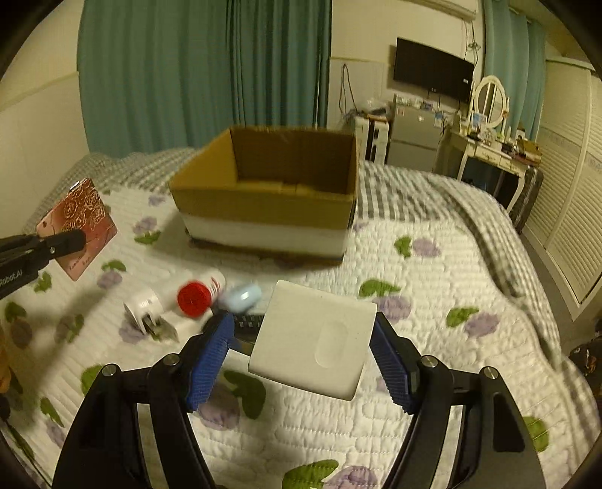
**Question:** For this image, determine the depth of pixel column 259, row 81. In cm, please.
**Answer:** About 169.1 centimetres.

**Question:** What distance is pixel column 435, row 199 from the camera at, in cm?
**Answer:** About 39.1 centimetres.

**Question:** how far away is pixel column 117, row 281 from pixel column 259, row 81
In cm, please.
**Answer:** About 217.3 centimetres.

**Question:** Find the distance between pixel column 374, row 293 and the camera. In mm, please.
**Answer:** About 254 millimetres.

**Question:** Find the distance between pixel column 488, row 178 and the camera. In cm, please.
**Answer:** About 158.9 centimetres.

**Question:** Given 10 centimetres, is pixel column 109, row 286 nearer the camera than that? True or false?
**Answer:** False.

